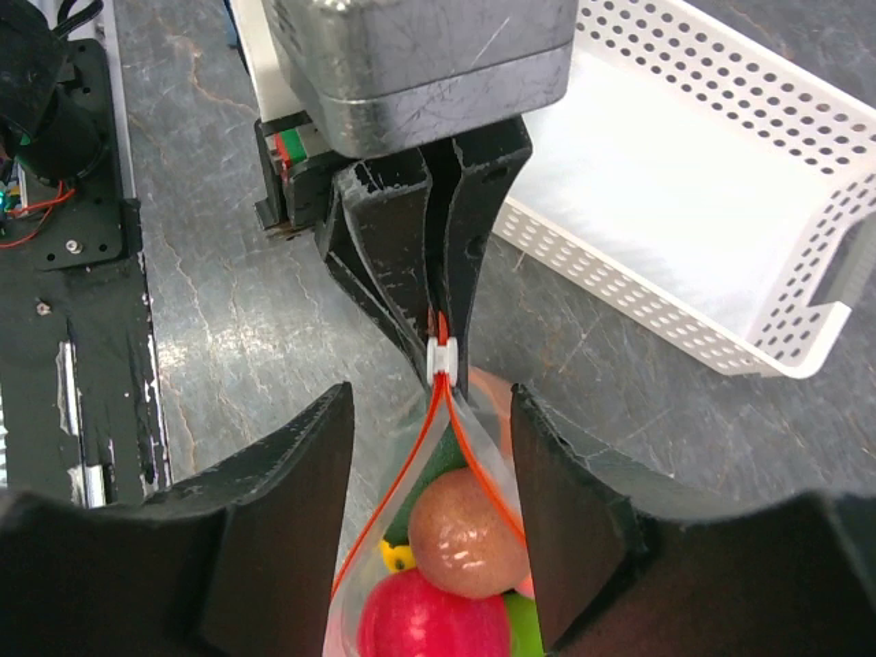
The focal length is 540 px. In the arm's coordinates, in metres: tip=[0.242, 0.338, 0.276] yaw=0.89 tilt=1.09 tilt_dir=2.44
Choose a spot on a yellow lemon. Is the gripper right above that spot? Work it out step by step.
Yellow lemon: pixel (396, 555)
Where the gripper would land: (427, 399)
Offset right in the image ≈ -0.013 m
Offset up in the image ≈ -0.080 m
Image right, in the arm's axes = (cos(yaw), sin(yaw)) = (cos(0.89), sin(0.89)) = (0.629, 0.777)
Image up, in the arm's axes = (-sin(yaw), cos(yaw)) = (-0.777, 0.629)
Move = offset right * image right + offset up * image up = -0.013 * (0.629, 0.777) + (-0.080) * (-0.777, 0.629) = (0.054, -0.060) m
New position = tip + move = (0.242, 0.338) + (0.054, -0.060) = (0.296, 0.278) m
Distance to move = sqrt(0.054^2 + (-0.060)^2) = 0.081 m
Lined up (within 0.02 m)? 0.081 >= 0.02, so no
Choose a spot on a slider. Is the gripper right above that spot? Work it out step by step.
Slider: pixel (441, 359)
Where the gripper would land: (427, 399)
Offset right in the image ≈ 0.005 m
Offset up in the image ≈ 0.013 m
Image right, in the arm's axes = (cos(yaw), sin(yaw)) = (cos(0.89), sin(0.89)) = (0.629, 0.777)
Image up, in the arm's axes = (-sin(yaw), cos(yaw)) = (-0.777, 0.629)
Move = offset right * image right + offset up * image up = 0.005 * (0.629, 0.777) + 0.013 * (-0.777, 0.629) = (-0.007, 0.012) m
New position = tip + move = (0.242, 0.338) + (-0.007, 0.012) = (0.235, 0.350) m
Distance to move = sqrt((-0.007)^2 + 0.012^2) = 0.014 m
Lined up (within 0.02 m)? 0.014 < 0.02, so yes
